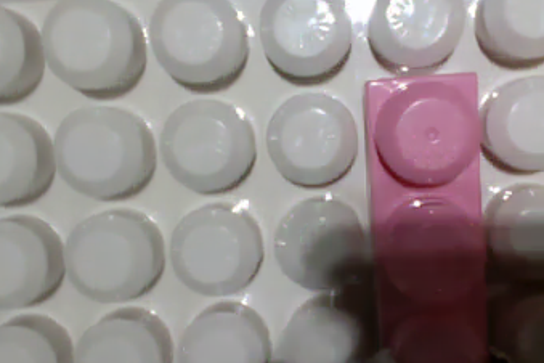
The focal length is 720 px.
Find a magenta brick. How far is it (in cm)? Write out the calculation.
Pixel: (419, 108)
Edges: (375, 249), (484, 245)
Size in pixels = √((484 - 375)² + (249 - 245)²) = 109 px
Physical size ≈ 3.2 cm
Depth = focal length · physical size / size in pixels = 720 · 3.2 / 109 = 21.1 cm
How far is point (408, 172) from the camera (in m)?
0.205
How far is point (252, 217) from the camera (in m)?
0.231
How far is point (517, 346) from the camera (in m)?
0.220
